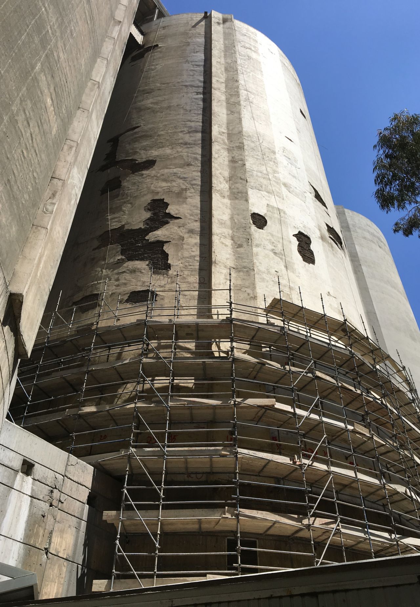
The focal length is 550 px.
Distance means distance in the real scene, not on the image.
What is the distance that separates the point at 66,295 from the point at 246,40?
57.8 feet

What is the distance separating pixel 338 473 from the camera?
37.9 feet

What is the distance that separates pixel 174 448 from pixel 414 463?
22.1 ft

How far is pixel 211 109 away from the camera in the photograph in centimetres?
2259

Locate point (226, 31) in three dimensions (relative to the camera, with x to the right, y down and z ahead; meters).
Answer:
(0.82, -13.75, 27.62)

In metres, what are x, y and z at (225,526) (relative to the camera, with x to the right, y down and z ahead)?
(0.29, 4.18, 10.25)

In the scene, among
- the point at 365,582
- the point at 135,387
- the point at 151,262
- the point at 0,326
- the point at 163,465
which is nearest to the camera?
the point at 365,582

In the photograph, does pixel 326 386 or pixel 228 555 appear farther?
pixel 326 386

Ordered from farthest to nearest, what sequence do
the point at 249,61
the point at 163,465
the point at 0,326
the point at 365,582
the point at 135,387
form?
the point at 249,61
the point at 135,387
the point at 163,465
the point at 0,326
the point at 365,582

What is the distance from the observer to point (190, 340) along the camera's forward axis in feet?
46.6

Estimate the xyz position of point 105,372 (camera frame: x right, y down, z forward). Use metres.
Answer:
(-2.54, 1.67, 13.25)

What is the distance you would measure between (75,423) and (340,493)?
20.1 ft

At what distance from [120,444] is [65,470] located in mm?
2033

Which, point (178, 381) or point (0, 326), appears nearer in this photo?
point (0, 326)

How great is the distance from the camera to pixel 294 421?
12609mm

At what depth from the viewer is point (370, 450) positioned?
44.0ft

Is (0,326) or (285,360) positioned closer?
(0,326)

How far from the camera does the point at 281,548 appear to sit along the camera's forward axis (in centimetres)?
1100

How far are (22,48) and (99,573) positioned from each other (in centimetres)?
966

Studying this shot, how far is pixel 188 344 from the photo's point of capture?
1427 cm

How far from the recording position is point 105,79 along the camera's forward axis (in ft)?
53.5

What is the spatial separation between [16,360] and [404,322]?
22.5 meters

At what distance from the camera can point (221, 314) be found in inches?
521
